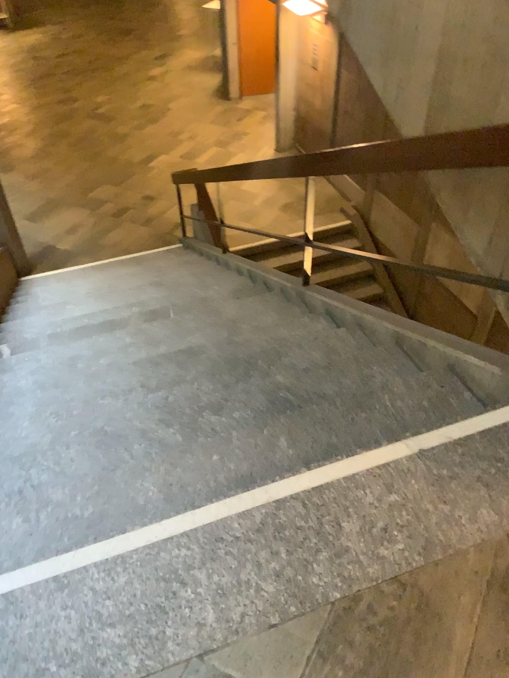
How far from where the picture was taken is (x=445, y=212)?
85.7 inches

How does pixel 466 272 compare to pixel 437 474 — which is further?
pixel 466 272

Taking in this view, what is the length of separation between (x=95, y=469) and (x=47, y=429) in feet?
1.63

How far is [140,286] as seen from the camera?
470 cm

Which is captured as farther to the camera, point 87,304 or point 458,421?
point 87,304

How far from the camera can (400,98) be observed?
7.50 ft

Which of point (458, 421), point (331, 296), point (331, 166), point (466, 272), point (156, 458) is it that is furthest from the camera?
point (331, 296)

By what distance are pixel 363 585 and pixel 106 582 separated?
0.62 metres

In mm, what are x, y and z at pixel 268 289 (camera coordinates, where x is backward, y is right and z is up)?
(-3746, 96, 288)

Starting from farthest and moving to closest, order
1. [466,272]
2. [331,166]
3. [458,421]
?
[331,166] > [466,272] > [458,421]

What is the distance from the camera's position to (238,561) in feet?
4.55

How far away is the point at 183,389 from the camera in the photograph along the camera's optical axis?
2.40 m

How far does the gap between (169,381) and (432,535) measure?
1403 millimetres

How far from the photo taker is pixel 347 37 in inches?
101

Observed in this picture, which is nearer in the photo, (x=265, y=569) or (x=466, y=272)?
(x=265, y=569)

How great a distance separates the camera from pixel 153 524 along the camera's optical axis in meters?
1.48

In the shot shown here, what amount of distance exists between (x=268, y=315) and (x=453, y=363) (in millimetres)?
1303

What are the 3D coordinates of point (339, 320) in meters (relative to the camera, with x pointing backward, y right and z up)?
(-2.84, 0.44, 0.06)

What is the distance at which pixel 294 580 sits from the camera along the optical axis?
1345mm

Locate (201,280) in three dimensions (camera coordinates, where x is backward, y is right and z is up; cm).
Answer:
(-441, -41, 40)

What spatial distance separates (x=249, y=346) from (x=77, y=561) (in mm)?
1524

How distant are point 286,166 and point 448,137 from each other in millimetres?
1034

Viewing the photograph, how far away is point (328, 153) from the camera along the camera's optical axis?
250 cm
